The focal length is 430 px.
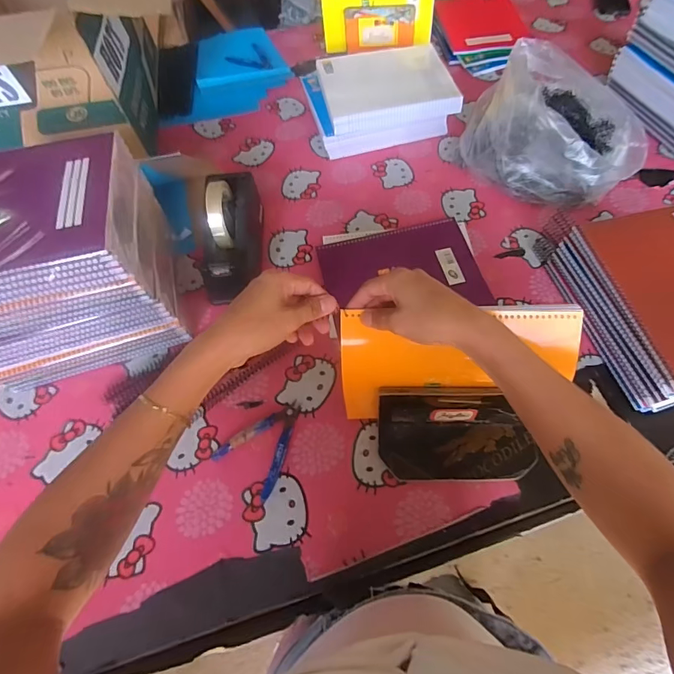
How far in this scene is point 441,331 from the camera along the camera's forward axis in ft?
1.225

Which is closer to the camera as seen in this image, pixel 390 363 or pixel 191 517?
pixel 390 363

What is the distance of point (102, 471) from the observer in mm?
348

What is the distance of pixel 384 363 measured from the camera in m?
0.475

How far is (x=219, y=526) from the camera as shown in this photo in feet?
1.817

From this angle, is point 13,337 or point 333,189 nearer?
point 13,337

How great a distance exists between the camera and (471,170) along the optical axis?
0.780 metres

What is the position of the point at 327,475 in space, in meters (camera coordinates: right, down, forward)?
(-0.010, 0.173, 0.569)

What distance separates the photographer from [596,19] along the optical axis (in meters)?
1.031

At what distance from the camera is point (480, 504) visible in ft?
1.768

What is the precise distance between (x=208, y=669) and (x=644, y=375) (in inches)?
54.51

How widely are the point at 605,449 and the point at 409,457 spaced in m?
0.273

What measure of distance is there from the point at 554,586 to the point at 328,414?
1.120 m

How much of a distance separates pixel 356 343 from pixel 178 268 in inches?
15.64

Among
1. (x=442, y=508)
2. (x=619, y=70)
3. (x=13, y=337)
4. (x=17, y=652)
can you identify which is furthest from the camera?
(x=619, y=70)

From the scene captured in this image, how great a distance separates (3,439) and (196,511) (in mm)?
302

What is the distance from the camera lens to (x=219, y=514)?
0.562 meters

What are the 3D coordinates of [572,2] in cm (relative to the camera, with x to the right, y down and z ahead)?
(66.1, -93.9, 107.6)

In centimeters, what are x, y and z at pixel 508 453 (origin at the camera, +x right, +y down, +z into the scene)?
(22.3, 14.7, 55.3)

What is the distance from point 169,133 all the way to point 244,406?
659mm

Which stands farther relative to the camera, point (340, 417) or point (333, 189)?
point (333, 189)

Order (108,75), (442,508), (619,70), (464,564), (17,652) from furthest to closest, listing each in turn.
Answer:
1. (464,564)
2. (619,70)
3. (108,75)
4. (442,508)
5. (17,652)

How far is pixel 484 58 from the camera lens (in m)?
0.939
